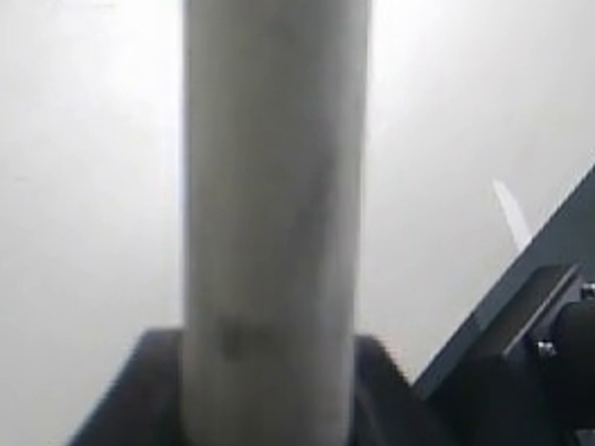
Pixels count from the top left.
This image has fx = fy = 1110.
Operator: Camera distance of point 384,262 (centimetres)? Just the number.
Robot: 50.9
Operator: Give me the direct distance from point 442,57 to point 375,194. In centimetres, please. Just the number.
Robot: 11.6
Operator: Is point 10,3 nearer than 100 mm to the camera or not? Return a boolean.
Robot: False
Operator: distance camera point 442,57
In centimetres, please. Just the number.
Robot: 59.2
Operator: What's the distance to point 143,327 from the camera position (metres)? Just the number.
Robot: 0.382
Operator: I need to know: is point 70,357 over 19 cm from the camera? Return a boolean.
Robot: True
